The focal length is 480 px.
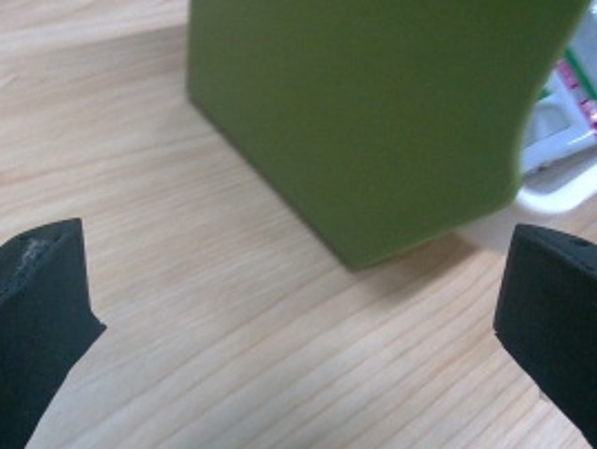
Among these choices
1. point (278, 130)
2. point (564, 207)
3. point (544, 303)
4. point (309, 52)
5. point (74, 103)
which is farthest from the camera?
point (74, 103)

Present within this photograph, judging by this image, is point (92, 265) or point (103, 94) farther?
point (103, 94)

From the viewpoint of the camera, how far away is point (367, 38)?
0.432ft

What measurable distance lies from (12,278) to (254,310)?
0.10 meters

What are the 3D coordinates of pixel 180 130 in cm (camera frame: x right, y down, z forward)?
(-5.3, -4.2, 21.1)

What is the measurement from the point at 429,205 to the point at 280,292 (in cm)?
5.9

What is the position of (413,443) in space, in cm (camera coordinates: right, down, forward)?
(3.3, 6.4, 14.3)

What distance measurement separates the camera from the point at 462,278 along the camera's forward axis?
0.19 m

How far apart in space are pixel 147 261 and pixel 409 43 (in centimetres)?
10.6

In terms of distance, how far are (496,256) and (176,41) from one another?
0.19m

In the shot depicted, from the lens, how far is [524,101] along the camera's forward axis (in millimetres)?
107

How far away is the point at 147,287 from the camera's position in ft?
0.51

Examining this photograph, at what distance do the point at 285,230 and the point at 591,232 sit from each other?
137 millimetres

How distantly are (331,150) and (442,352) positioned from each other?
7.7 centimetres

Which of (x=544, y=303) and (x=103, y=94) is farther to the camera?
(x=103, y=94)

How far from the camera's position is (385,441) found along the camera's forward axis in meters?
0.14

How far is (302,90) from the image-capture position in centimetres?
15.9

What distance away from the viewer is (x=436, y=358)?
0.16m

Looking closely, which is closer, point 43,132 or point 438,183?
point 438,183

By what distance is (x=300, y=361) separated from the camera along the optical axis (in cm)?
15.2

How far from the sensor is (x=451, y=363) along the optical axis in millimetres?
163

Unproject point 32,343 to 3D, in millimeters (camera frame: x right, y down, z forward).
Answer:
(-42, 19, 72)

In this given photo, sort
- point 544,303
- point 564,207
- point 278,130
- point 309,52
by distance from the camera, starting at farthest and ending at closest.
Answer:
point 278,130 > point 309,52 > point 564,207 > point 544,303
